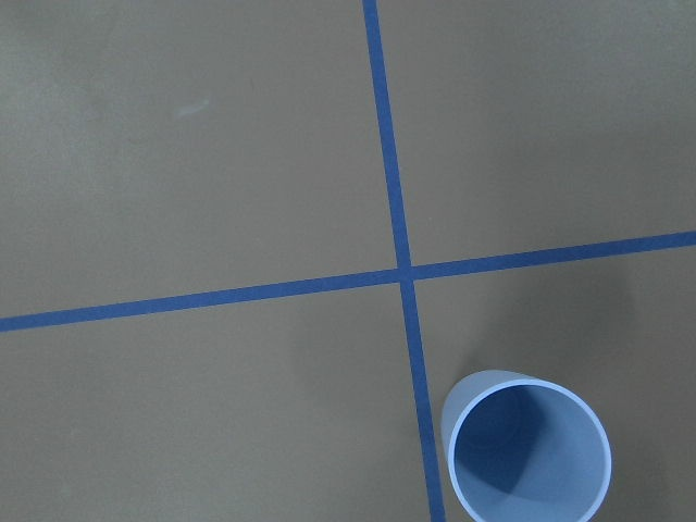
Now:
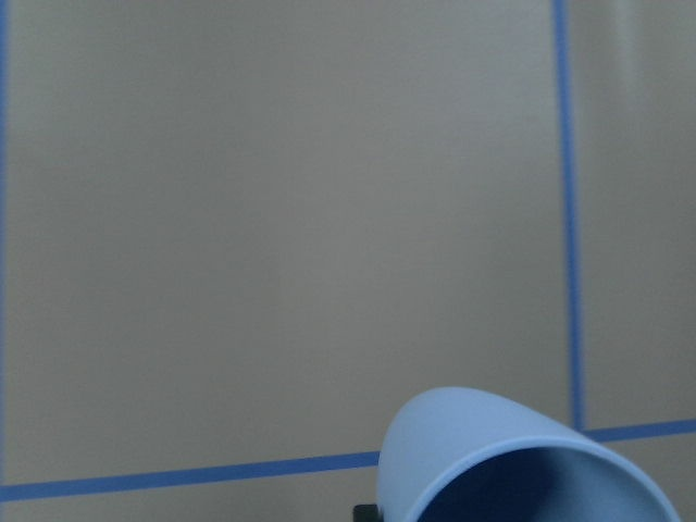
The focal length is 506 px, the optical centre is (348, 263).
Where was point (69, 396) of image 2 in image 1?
[455, 187]
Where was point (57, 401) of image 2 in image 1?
[445, 193]
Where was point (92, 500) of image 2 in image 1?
[485, 281]
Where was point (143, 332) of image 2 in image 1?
[515, 126]
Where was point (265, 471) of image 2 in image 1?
[643, 249]
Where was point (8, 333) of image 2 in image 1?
[398, 135]
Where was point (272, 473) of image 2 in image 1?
[650, 251]
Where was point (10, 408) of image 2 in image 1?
[406, 201]
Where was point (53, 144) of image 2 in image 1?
out of view
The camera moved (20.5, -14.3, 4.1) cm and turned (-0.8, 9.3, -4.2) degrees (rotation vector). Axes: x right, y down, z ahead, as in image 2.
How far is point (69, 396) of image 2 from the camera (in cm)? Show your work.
Same point in image 1: (455, 187)
Lens distortion: small
Without the rotation = (455, 187) rotated by (0.8, -9.3, 4.2) degrees = (377, 186)
Disparity in x = 377 − 69 = 308 px
Pixels from centre = 377 − 348 = 29 px
Depth = (focal length × move right − pixels from centre × move ahead) ÷ disparity = (506 × 20.5 − 29 × 4.1) ÷ 308 = (10373 − 118.9) ÷ 308 = 10254.1 ÷ 308 = 33.3 cm
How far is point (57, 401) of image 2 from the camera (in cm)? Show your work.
Same point in image 1: (445, 193)
Lens distortion: small
Without the rotation = (445, 193) rotated by (0.8, -9.3, 4.2) degrees = (367, 191)
Disparity in x = 367 − 57 = 310 px
Pixels from centre = 367 − 348 = 19 px
Depth = (focal length × move right − pixels from centre × move ahead) ÷ disparity = (506 × 20.5 − 19 × 4.1) ÷ 310 = (10373 − 77.9) ÷ 310 = 10295.1 ÷ 310 = 33.2 cm
